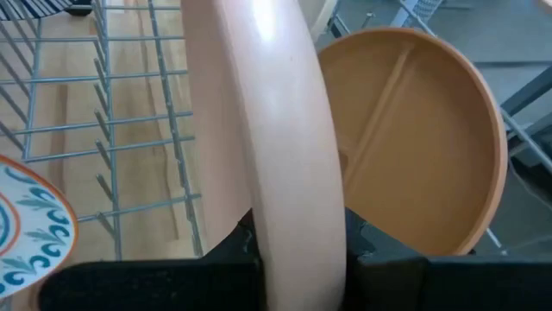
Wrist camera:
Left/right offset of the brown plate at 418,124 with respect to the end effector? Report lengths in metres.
0.080 m right
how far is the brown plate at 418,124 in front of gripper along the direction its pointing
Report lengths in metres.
0.075 m
